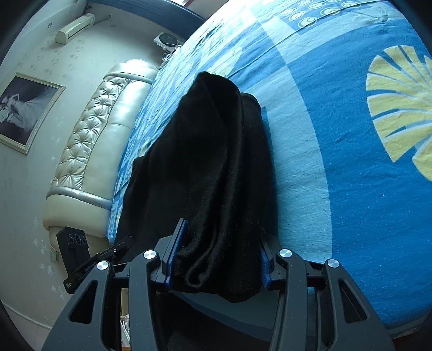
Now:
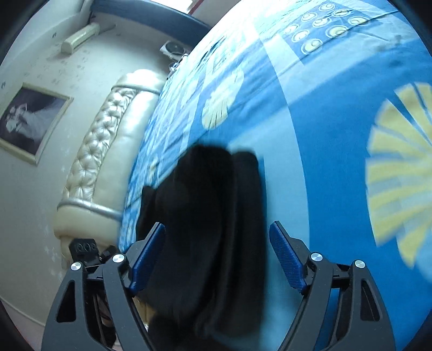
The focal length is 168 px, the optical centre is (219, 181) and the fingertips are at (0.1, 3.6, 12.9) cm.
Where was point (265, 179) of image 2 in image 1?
[269, 124]
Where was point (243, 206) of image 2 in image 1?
[249, 140]
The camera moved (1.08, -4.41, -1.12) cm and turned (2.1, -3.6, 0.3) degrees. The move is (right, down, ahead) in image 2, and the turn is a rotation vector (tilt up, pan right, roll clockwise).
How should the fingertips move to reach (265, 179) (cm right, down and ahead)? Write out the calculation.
Same point in image 1: (269, 124)
Lens distortion: too large to triangulate
Depth by eye ≈ 15.0 cm
Right of the camera ≈ 4.3 cm
Down from the camera ≈ -0.2 cm
From the fingertips = (right, down, depth) - fingertips = (4.3, -0.2, 15.0) - (0.1, 3.6, 12.9) = (4.2, -3.8, 2.1) cm
Between the fingers? no
